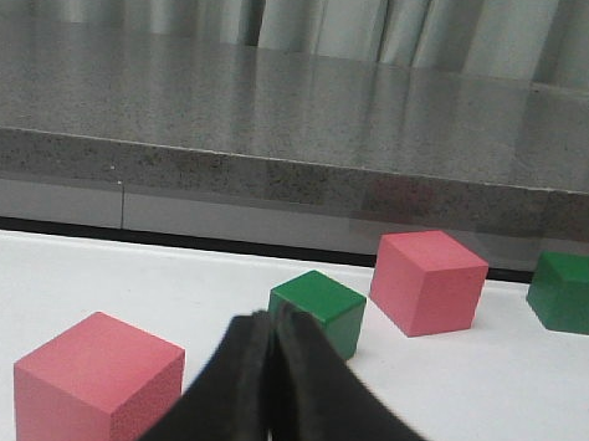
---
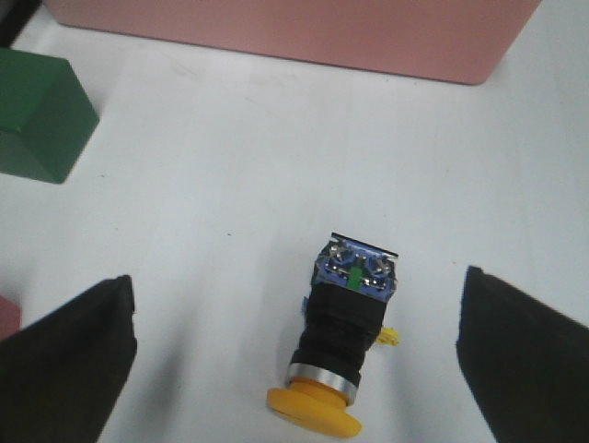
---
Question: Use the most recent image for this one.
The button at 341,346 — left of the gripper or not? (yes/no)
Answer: No.

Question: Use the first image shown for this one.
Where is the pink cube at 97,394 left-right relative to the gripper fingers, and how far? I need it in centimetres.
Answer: left 7.9

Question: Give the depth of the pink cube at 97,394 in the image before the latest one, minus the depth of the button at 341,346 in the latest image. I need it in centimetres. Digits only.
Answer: 10.6

